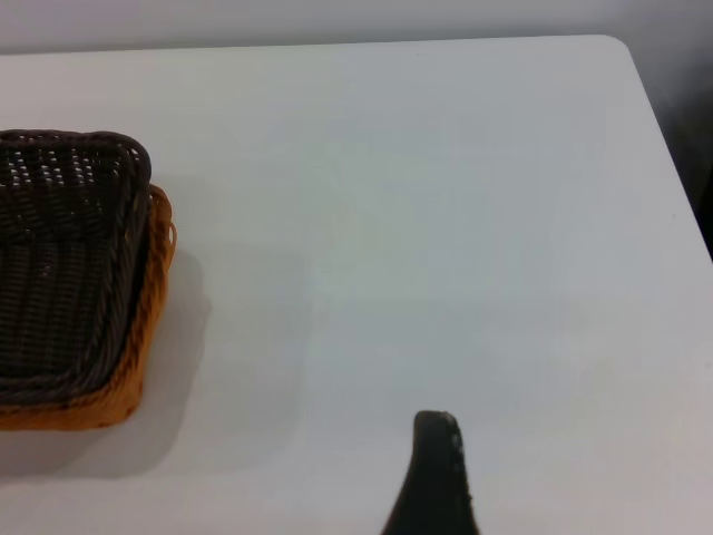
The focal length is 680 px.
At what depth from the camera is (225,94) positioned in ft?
2.287

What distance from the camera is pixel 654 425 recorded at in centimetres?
49.5

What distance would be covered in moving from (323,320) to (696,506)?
0.970ft

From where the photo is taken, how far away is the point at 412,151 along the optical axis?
0.649 metres

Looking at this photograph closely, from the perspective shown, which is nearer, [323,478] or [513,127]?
[323,478]

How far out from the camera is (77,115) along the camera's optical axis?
2.240 feet

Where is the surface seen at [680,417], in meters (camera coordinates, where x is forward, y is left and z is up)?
(0.498, -0.240, -0.105)

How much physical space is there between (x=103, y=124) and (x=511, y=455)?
49.2 centimetres

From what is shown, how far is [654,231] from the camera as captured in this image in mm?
591

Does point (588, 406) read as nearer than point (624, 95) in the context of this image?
Yes

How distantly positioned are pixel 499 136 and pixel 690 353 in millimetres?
262

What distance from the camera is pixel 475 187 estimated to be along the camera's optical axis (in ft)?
2.041

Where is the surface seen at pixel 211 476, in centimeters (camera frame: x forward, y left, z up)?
(48.1, 9.8, -14.3)

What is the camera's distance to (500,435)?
49.2 centimetres

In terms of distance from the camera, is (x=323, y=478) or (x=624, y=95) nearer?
(x=323, y=478)

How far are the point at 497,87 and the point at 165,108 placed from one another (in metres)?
0.337

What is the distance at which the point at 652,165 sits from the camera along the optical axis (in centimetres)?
63.3

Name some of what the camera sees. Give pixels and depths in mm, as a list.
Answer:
- stacked baskets (78,290): 554 mm
